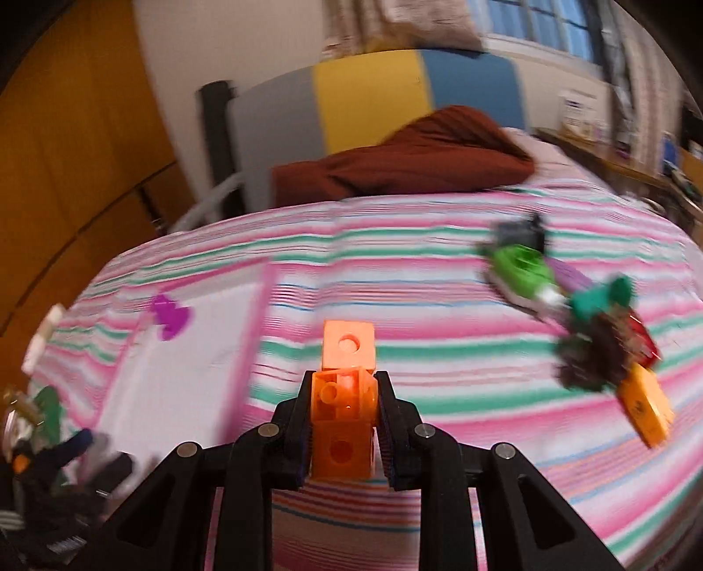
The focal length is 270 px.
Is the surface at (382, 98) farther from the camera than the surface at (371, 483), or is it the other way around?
The surface at (382, 98).
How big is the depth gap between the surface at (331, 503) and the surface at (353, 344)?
Approximately 31 mm.
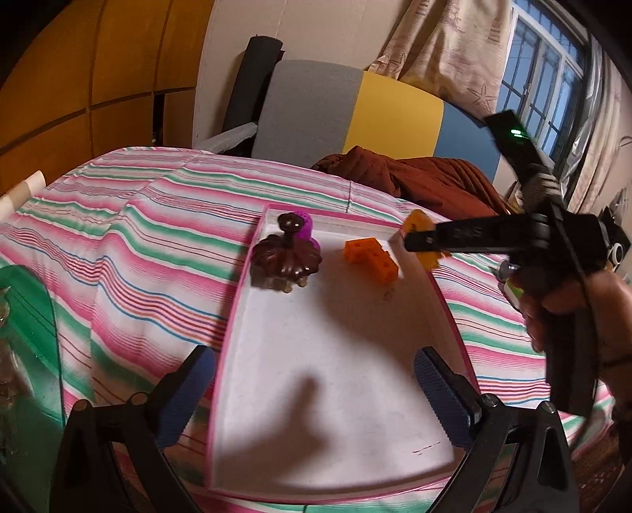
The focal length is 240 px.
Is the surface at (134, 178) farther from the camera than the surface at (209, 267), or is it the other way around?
The surface at (134, 178).
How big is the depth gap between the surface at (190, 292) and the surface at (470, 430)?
Approximately 150 mm.
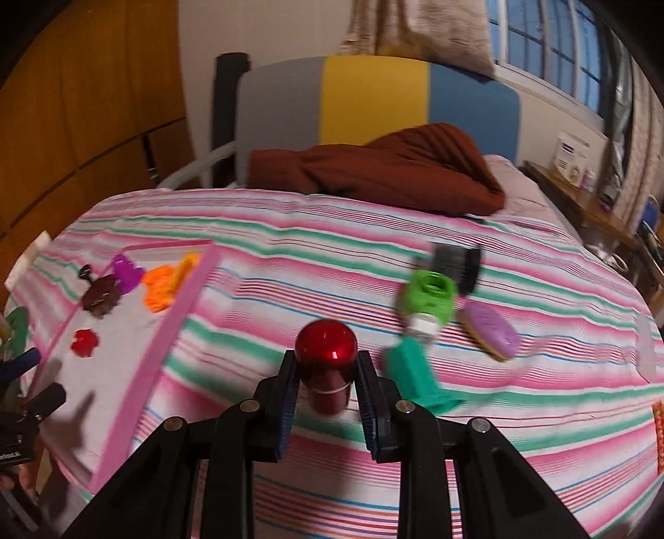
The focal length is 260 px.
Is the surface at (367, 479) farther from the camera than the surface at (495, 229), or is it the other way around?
The surface at (495, 229).
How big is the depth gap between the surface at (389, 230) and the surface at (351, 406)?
Approximately 171 mm.
